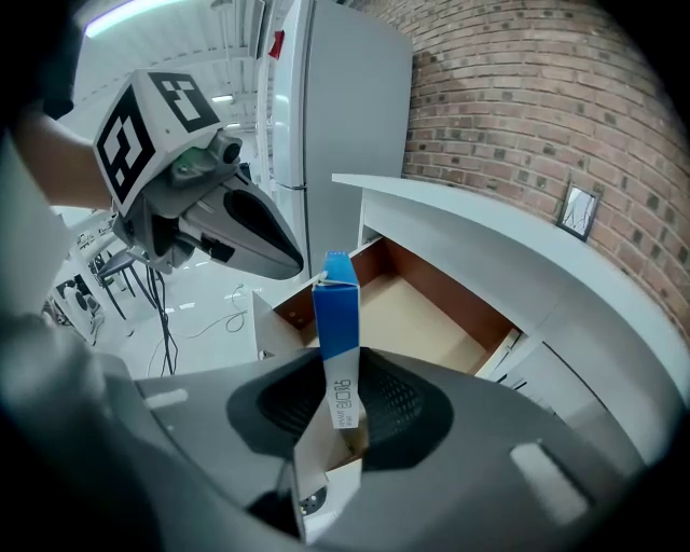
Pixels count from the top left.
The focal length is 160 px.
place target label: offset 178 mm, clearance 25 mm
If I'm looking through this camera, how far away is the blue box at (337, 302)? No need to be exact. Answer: 3 in
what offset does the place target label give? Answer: The label gives an offset of 178 mm.
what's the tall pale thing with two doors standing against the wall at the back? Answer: It's a refrigerator.
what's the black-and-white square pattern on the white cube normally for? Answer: Visual tracking by a camera
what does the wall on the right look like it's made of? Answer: Reddish brick
